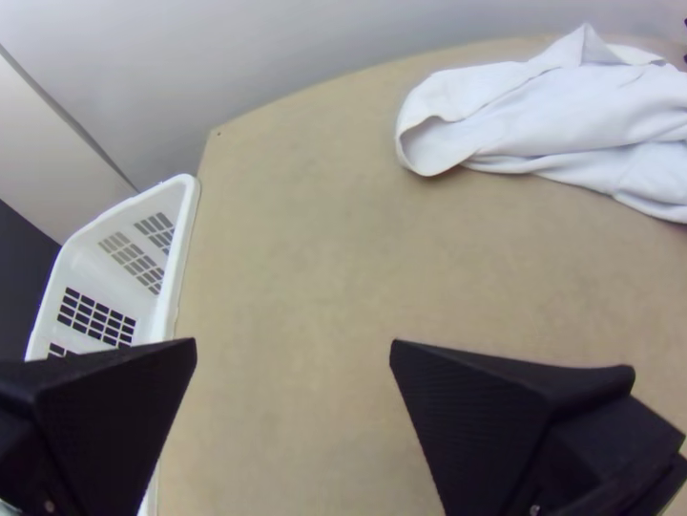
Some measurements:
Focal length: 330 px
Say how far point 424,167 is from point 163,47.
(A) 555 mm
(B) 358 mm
A
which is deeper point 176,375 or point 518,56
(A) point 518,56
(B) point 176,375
A
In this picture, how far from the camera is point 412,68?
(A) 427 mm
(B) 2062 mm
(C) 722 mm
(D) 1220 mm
A
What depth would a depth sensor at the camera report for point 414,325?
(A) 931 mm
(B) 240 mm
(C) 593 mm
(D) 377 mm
B
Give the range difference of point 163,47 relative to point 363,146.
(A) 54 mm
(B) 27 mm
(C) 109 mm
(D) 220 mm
C
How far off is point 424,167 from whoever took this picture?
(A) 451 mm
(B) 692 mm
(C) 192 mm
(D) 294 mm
D
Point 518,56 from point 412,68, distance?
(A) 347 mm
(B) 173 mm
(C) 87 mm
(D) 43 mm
B
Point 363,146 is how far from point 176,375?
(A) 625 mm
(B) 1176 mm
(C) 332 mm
C
